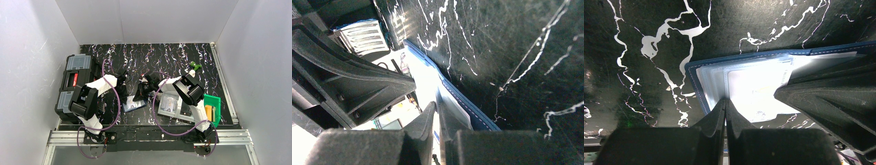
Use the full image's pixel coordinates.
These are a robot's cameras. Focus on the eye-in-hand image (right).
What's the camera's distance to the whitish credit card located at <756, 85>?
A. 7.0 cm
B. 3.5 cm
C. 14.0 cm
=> C
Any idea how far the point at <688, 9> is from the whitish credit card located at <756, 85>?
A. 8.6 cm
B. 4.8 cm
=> A
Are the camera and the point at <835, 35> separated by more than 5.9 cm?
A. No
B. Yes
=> B
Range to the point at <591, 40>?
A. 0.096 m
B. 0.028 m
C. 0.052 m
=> A
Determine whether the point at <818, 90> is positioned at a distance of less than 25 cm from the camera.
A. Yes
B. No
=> A
